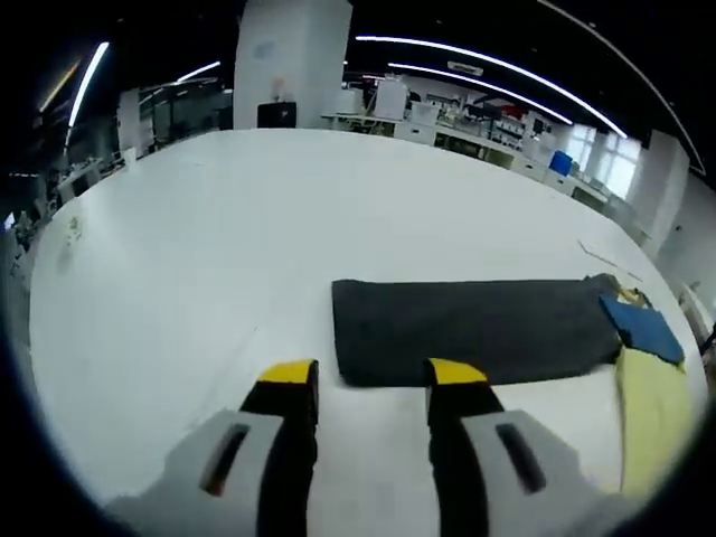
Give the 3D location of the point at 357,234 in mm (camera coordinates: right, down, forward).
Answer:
(-13, -30, 259)

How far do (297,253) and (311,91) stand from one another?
2546 mm

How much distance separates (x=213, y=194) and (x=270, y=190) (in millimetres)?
107

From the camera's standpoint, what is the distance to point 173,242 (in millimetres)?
213

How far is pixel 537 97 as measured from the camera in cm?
376.6

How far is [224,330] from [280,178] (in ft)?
1.04

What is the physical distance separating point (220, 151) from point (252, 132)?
1.353ft

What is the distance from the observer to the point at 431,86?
4565mm

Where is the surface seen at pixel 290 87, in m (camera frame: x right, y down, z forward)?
(-0.776, -1.720, 1.769)

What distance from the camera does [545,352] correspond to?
15.0cm

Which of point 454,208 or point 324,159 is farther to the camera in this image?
point 324,159

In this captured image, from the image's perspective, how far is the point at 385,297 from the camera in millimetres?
189

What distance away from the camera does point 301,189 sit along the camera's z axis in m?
0.35

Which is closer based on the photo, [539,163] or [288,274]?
[288,274]

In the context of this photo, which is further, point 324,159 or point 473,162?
point 473,162

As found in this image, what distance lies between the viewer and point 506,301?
197 millimetres

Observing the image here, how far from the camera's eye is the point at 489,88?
421.1 centimetres
